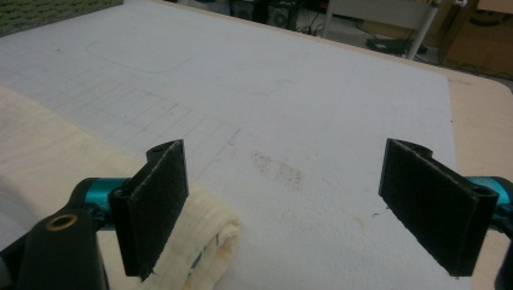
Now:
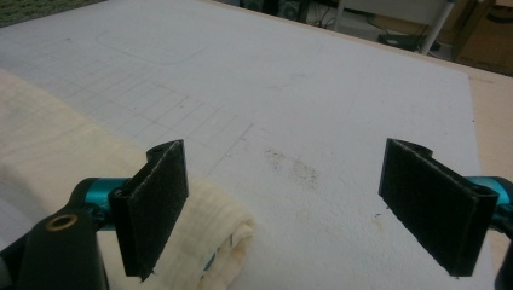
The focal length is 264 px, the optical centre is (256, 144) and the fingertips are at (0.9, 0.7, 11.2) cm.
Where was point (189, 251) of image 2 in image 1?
[177, 250]
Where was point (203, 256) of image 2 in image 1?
[190, 255]
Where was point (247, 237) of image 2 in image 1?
[233, 236]
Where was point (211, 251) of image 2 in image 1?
[197, 250]
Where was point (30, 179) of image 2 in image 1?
[22, 187]
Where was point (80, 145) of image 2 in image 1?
[71, 153]
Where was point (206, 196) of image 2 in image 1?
[194, 198]
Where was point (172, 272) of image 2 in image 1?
[161, 271]
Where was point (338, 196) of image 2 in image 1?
[322, 196]
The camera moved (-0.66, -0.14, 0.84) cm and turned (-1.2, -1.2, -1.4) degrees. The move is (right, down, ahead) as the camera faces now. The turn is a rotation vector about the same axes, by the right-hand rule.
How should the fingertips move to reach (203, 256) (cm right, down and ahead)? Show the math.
Match in image 1: (190, 255)
Lens distortion: small
With the camera's turn undone = (190, 255) rotated by (1.2, 1.2, 1.4) degrees = (194, 246)
Parallax in y = 246 - 256 = -10 px
Pixels from centre = 246 - 144 = 102 px
Depth = (focal length * move down - pixels from centre * move ahead) / parallax = (264 * (-0.14) - 102 * 0.84) / (-10) = (-36.96 - 85.68) / (-10) = -122.64 / (-10) = 12.3 cm
Right of the camera = (x - centre x) * depth / focal length = (203 - 256) * 12.3 / 264 = -2.5 cm
Down from the camera = (y - centre y) * depth / focal length = (256 - 144) * 12.3 / 264 = 5.2 cm
From the fingertips = (right, down, depth) - fingertips = (-2.5, 5.2, 12.3) - (0.9, 0.7, 11.2) = (-3.4, 4.5, 1.1) cm
Between the fingers? no
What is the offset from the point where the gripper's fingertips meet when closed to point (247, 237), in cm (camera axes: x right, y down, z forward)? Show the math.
Match in image 1: (233, 236)
Lens distortion: small
With the camera's turn undone = (233, 236) rotated by (1.2, 1.2, 1.4) degrees = (237, 229)
Parallax in x = 237 - 247 = -10 px
Pixels from centre = 237 - 256 = -19 px
Depth = (focal length * move right - pixels from centre * move ahead) / parallax = (264 * (-0.66) - (-19) * 0.84) / (-10) = (-174.24 - (-15.96)) / (-10) = -158.28 / (-10) = 15.8 cm
Right of the camera = (x - centre x) * depth / focal length = (247 - 256) * 15.8 / 264 = -0.5 cm
Down from the camera = (y - centre y) * depth / focal length = (237 - 144) * 15.8 / 264 = 5.6 cm
From the fingertips = (right, down, depth) - fingertips = (-0.5, 5.6, 15.8) - (0.9, 0.7, 11.2) = (-1.4, 4.9, 4.6) cm
Between the fingers? no
